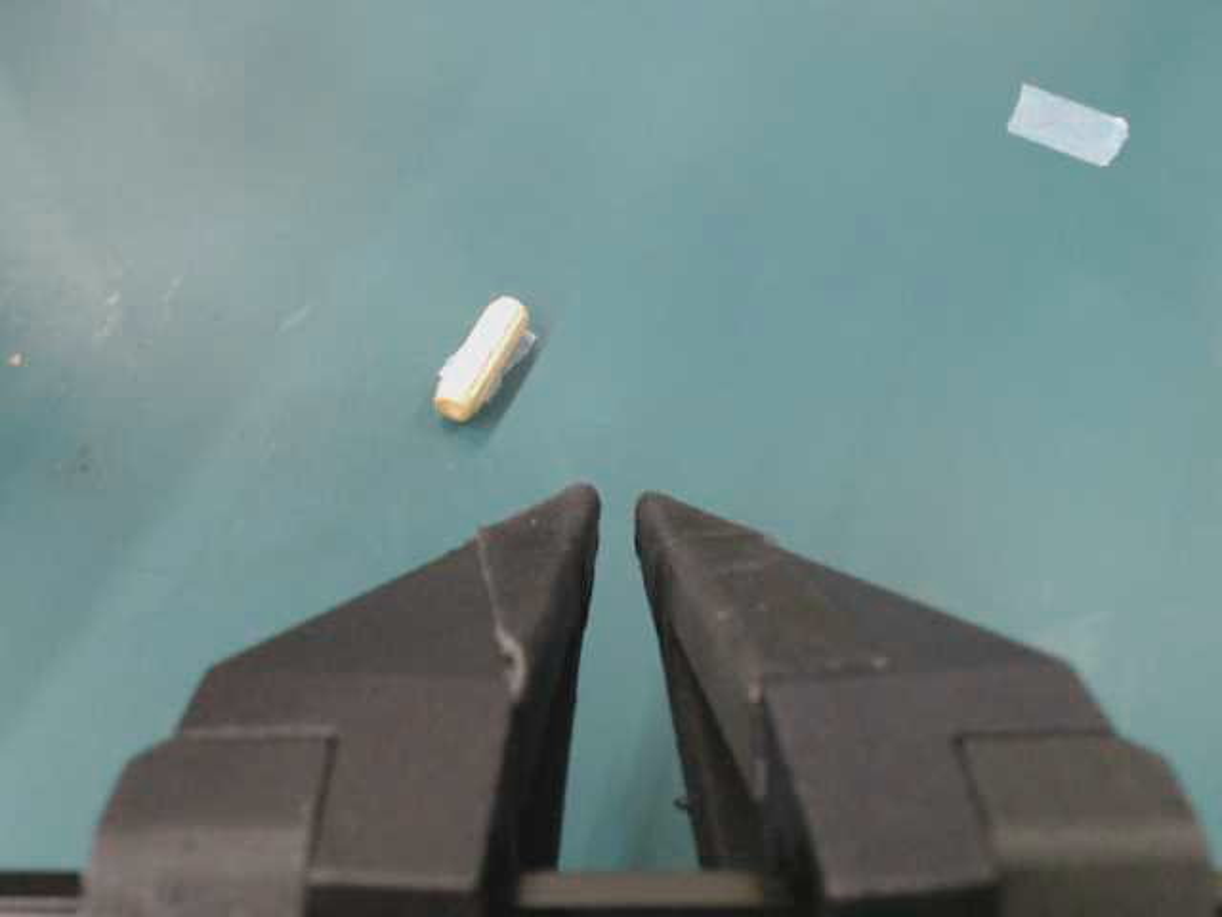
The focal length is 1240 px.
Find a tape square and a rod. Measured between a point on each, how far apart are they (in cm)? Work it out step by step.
Tape square: at (1066, 123), depth ≈ 27.5 cm
Rod: at (484, 360), depth ≈ 20.6 cm
Gap in the image plane ≈ 13.6 cm
Depth gap = 27.5 − 20.6 = 6.9 cm
Total distance = √(gap in the image plane² + depth gap²) = √(13.6² + 6.9²) = 15.3 cm
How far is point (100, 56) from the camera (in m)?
0.228
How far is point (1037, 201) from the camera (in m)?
0.260
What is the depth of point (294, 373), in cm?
20.5
